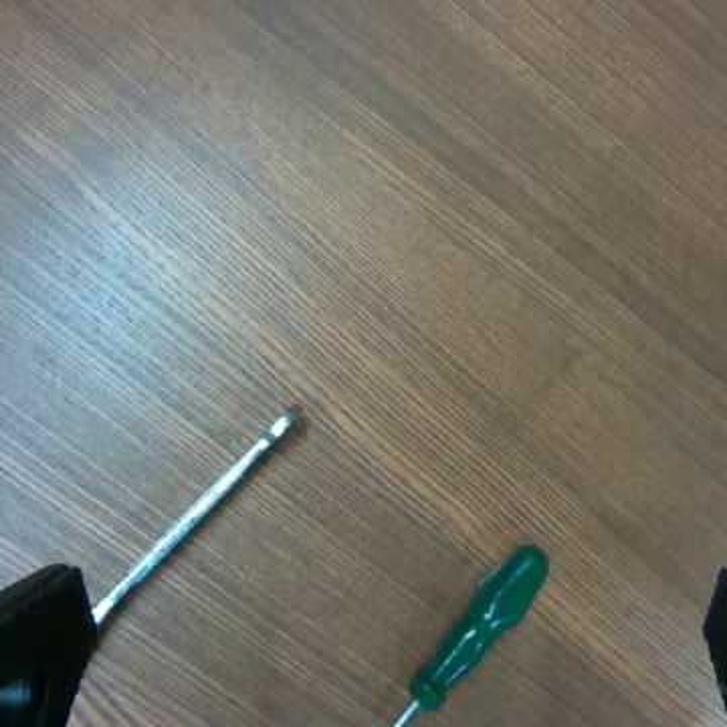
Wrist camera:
If the end effector travels 20 centimetres straight along where it's pointed, does it stop short of the thin metal shaft at pixel x=285, y=425? Reply YES or NO.
Answer: NO
How far forward, along the gripper's axis, is the green-handled screwdriver at pixel x=509, y=586 from the tips of the jaws?
Answer: 12.1 centimetres
Please say if the green-handled screwdriver at pixel x=509, y=586 is on the left or right of the tool.
Answer: Right
